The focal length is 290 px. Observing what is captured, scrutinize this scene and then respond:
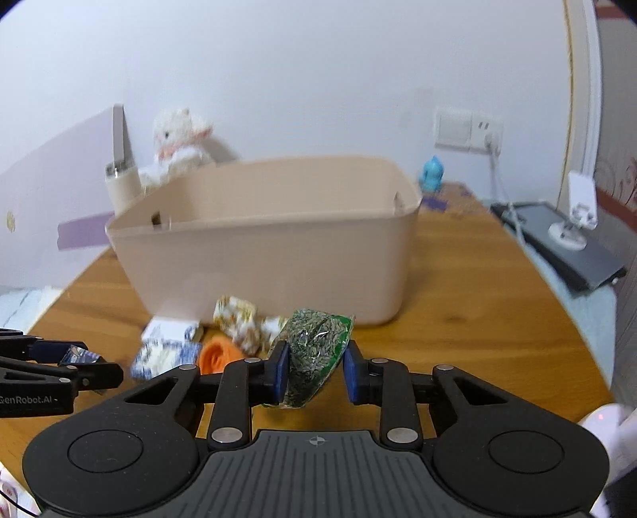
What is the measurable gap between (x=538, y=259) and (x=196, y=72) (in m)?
0.838

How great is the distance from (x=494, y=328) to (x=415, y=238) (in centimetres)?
19.5

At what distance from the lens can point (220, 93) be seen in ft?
1.843

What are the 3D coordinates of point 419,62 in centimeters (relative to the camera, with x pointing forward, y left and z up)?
(48.1, -22.0, 46.5)

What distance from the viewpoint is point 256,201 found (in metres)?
0.397

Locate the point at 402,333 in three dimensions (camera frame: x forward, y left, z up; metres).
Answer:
(0.265, -0.080, -0.049)

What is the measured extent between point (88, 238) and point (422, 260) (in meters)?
0.891

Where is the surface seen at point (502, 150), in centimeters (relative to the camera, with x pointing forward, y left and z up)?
(56.1, -44.6, 31.3)

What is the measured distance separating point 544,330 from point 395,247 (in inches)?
7.82

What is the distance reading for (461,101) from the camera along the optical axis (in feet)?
1.693

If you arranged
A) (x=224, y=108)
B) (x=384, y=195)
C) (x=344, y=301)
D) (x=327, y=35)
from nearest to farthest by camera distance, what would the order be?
(x=344, y=301) → (x=384, y=195) → (x=327, y=35) → (x=224, y=108)

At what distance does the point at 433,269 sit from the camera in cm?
34.6

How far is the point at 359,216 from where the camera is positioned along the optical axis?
19.4 cm

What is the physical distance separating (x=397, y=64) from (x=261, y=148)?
367 mm

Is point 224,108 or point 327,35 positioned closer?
point 327,35

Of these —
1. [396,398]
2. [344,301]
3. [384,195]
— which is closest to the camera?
[396,398]

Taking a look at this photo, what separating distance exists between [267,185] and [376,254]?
0.230 m

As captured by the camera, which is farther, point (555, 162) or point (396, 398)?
point (555, 162)

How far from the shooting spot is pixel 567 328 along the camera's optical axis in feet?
0.777

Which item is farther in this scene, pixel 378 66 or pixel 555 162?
pixel 555 162

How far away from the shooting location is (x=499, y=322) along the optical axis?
262 mm

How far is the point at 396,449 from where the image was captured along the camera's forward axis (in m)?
0.054

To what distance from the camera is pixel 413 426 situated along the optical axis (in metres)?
0.060
